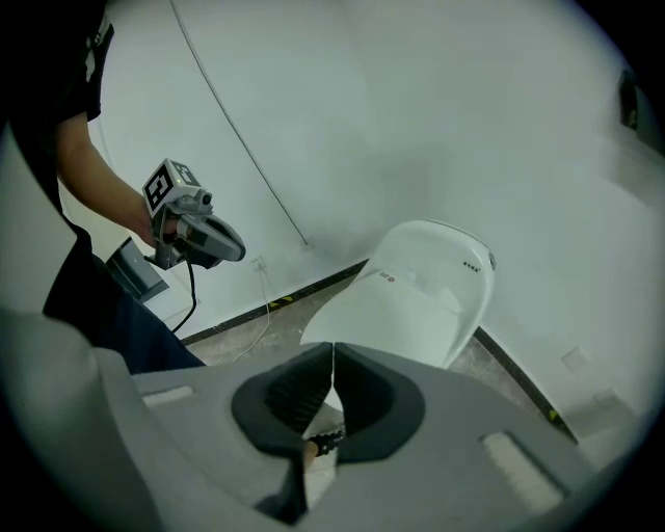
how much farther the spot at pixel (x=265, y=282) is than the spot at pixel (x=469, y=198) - 51.6 cm
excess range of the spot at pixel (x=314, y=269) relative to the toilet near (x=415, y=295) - 67.6 cm
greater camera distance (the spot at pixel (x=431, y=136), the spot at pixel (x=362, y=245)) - the spot at pixel (x=362, y=245)
